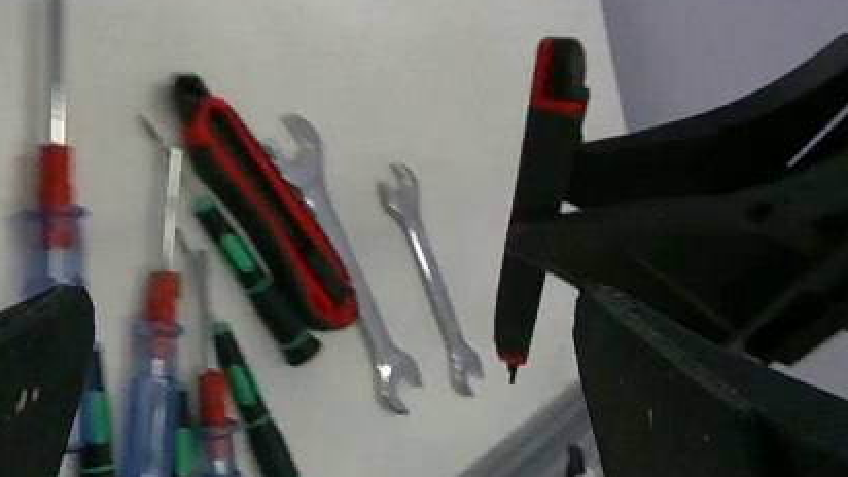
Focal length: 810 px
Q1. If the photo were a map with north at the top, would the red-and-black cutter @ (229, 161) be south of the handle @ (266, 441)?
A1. No

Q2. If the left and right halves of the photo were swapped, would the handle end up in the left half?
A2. No

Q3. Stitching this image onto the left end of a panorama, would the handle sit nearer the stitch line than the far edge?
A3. No

